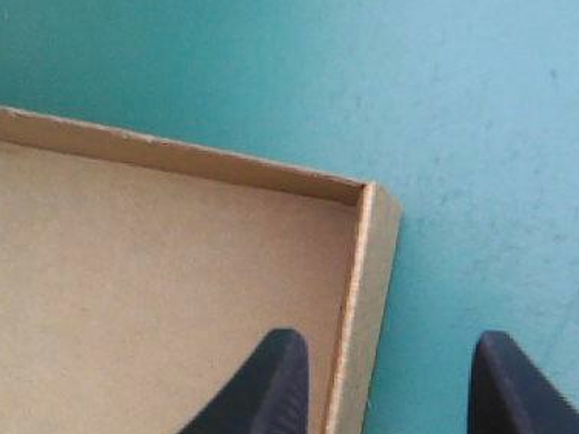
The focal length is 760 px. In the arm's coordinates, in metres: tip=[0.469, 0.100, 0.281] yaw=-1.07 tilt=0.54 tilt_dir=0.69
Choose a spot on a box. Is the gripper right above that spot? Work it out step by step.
Box: pixel (120, 311)
Spot straight below the gripper: (430, 338)
Offset right in the picture: about -0.133 m
Offset up in the picture: about 0.009 m
Picture right, in the arm's axes = (cos(yaw), sin(yaw)) = (cos(-1.07), sin(-1.07)) = (0.480, -0.877)
Picture up, in the arm's axes = (-sin(yaw), cos(yaw)) = (0.877, 0.480)
Move = offset right * picture right + offset up * picture up = -0.133 * (0.480, -0.877) + 0.009 * (0.877, 0.480) = (-0.056, 0.121) m
New position = tip + move = (0.469, 0.100) + (-0.056, 0.121) = (0.413, 0.221) m
Length of the move = sqrt((-0.056)^2 + 0.121^2) = 0.133 m
Lined up (within 0.02 m)? 0.133 >= 0.02, so no
